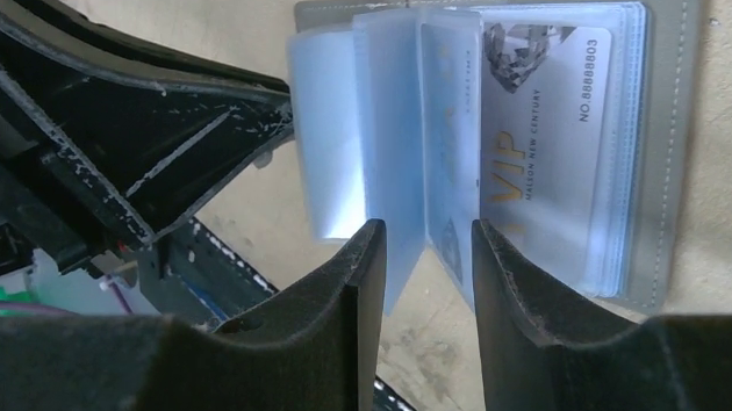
In a straight line, is the card holder at pixel (422, 41) more than 6 in from where the gripper's fingertips are? -> No
In this image, would the pale VIP card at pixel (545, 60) be right or left of the card holder at pixel (422, 41)? -> Right
